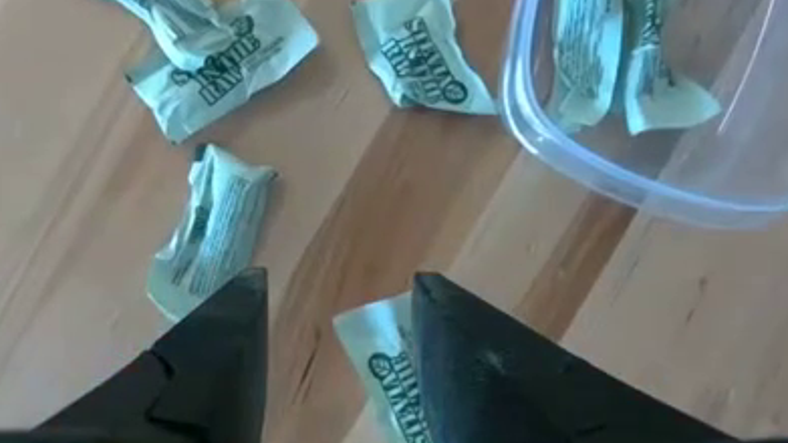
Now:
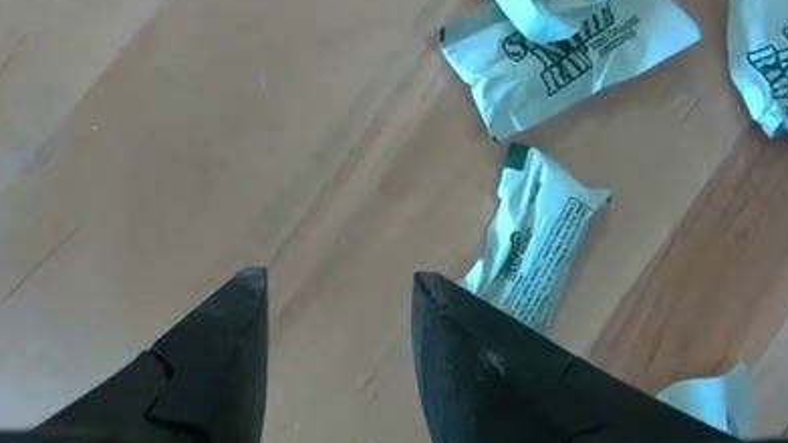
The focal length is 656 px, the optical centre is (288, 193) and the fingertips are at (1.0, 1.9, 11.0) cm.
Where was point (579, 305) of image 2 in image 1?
[270, 254]
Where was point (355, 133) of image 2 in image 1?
[86, 152]
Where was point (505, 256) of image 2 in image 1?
[193, 224]
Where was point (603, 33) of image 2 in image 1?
[254, 53]
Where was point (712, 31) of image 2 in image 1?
[347, 36]
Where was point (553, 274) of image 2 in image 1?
[228, 233]
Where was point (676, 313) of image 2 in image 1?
[356, 252]
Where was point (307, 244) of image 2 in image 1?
[59, 234]
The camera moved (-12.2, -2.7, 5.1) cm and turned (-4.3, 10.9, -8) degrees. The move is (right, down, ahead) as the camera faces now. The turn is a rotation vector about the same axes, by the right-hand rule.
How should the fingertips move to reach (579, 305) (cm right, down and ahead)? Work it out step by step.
Match in image 1: (270, 254)
Lens distortion: small
Without the rotation = (270, 254) rotated by (4.3, -10.9, 8) degrees = (138, 193)
Shift in x = 138 − 579 = -441 px
Pixels from centre = 138 − 288 = -150 px
Depth = (focal length × move right − pixels from centre × move ahead) ÷ shift = (656 × (-12.2) − (-150) × 5.1) ÷ (-441) = (-8003.2 − (-765)) ÷ (-441) = -7238.2 ÷ (-441) = 16.4 cm
Right of the camera = (x − centre x) × depth ÷ focal length = (579 − 288) × 16.4 ÷ 656 = 7.3 cm
Down from the camera = (y − centre y) × depth ÷ focal length = (305 − 193) × 16.4 ÷ 656 = 2.8 cm
From the fingertips = (right, down, depth) − fingertips = (7.3, 2.8, 16.4) − (1.0, 1.9, 11.0) = (6.3, 0.9, 5.4) cm
Between the fingers? no
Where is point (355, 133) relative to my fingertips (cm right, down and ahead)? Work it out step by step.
Match in image 1: (86, 152)
Lens distortion: small
Without the rotation = (86, 152) rotated by (4.3, -10.9, 8) degrees = (-51, 57)
Shift in x = -51 − 355 = -406 px
Pixels from centre = -51 − 288 = -339 px
Depth = (focal length × move right − pixels from centre × move ahead) ÷ shift = (656 × (-12.2) − (-339) × 5.1) ÷ (-406) = (-8003.2 − (-1728.9)) ÷ (-406) = -6274.3 ÷ (-406) = 15.5 cm
Right of the camera = (x − centre x) × depth ÷ focal length = (355 − 288) × 15.5 ÷ 656 = 1.6 cm
Down from the camera = (y − centre y) × depth ÷ focal length = (133 − 193) × 15.5 ÷ 656 = -1.4 cm
From the fingertips = (right, down, depth) − fingertips = (1.6, -1.4, 15.5) − (1.0, 1.9, 11.0) = (0.6, -3.3, 4.5) cm
Between the fingers? no
